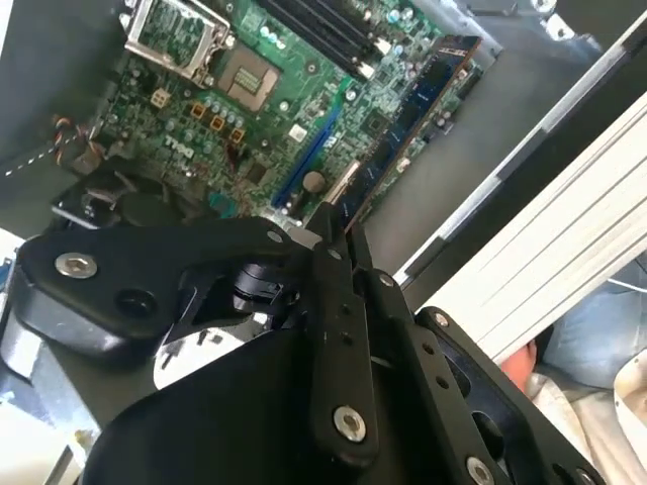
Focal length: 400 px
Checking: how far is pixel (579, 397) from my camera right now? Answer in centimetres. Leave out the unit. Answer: 97.8
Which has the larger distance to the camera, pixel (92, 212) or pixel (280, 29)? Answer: pixel (280, 29)
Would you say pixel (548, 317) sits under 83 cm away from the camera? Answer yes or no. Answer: Yes.
